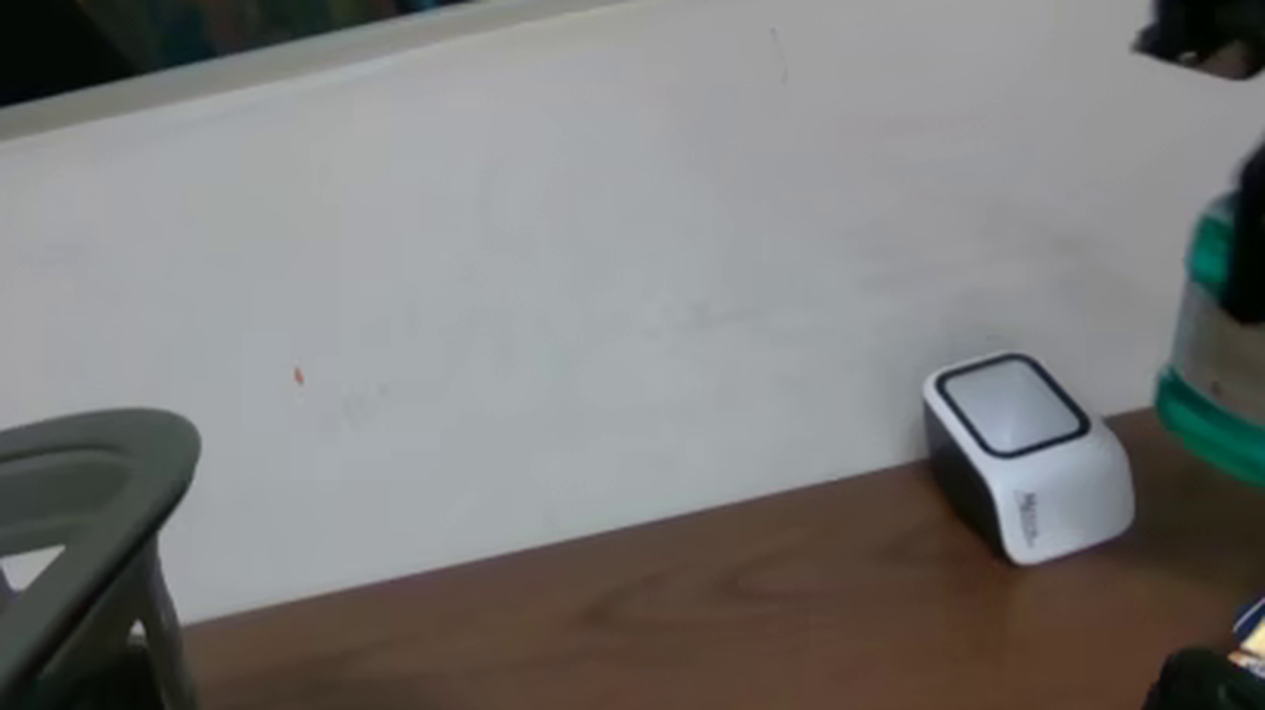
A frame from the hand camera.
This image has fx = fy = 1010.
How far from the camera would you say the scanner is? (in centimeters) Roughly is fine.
59 cm.
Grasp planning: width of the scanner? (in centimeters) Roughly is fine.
11 cm.
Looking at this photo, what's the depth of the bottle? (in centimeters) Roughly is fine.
38 cm.
